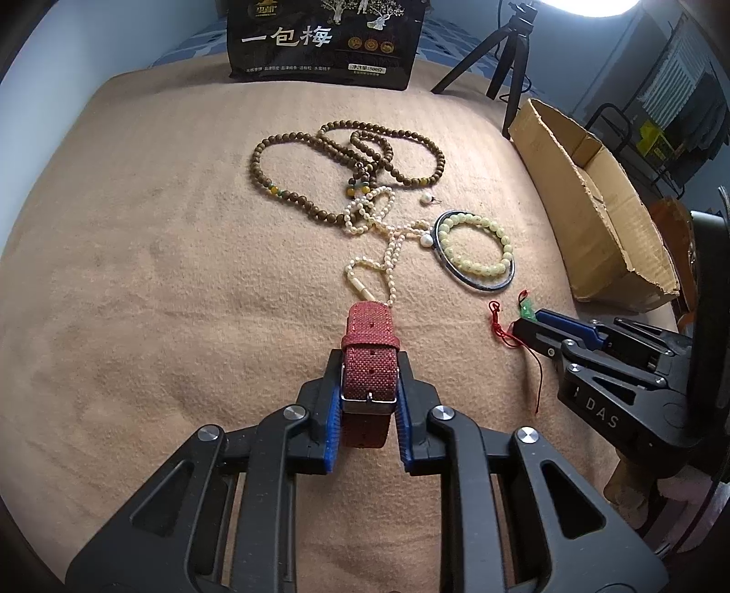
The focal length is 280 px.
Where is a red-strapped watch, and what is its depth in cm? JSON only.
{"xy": [368, 390], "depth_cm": 9.1}
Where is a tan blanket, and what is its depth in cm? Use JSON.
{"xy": [165, 299], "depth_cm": 14.0}
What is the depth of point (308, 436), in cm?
7.1
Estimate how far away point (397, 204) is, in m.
0.202
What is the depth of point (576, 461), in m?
0.136
